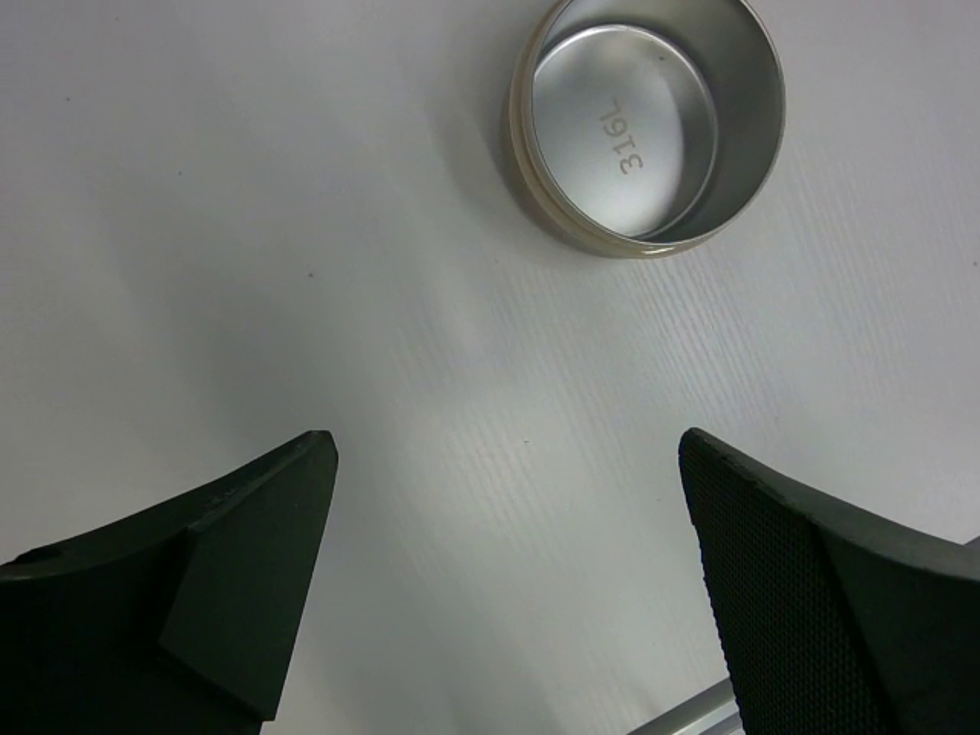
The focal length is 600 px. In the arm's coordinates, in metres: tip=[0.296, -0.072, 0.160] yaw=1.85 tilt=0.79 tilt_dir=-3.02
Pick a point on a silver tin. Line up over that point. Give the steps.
Silver tin: pixel (645, 111)
Spot straight below the gripper: (459, 382)
Error right in the picture ≈ 0.089 m
Error up in the picture ≈ 0.128 m
Picture right, in the arm's axes = (cos(yaw), sin(yaw)) = (cos(1.85), sin(1.85)) = (-0.276, 0.961)
Picture up, in the arm's axes = (-sin(yaw), cos(yaw)) = (-0.961, -0.276)
Move = error right · picture right + error up · picture up = 0.089 · (-0.276, 0.961) + 0.128 · (-0.961, -0.276) = (-0.148, 0.050) m
New position = tip + move = (0.296, -0.072) + (-0.148, 0.050) = (0.148, -0.022) m
Distance to move = √((-0.148)² + 0.050²) = 0.156 m
Lined up before moving (within 0.02 m)? 0.156 ≥ 0.02, so no
